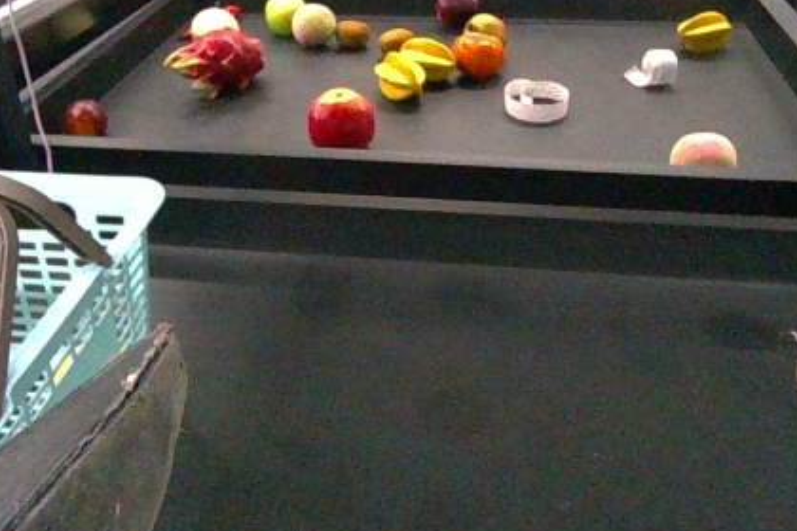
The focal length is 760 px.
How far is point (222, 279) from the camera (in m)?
0.83
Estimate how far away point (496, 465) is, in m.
0.62
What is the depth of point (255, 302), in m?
0.80
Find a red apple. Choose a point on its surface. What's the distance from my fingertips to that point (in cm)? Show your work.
Where the fingertips would meet: pixel (471, 344), depth ~ 10.0 cm
Red apple: pixel (342, 112), depth ~ 104.5 cm
Forward = object depth - fingertip depth = 104.5 - 10.0 = 94.5 cm
Right of the fingertips ~ -10.4 cm
Down from the fingertips ~ -10.8 cm
Straight-line distance = sqrt(forward**2 + right**2 + down**2) = sqrt(94.5**2 + (-10.4)**2 + (-10.8)**2) = 95.7 cm
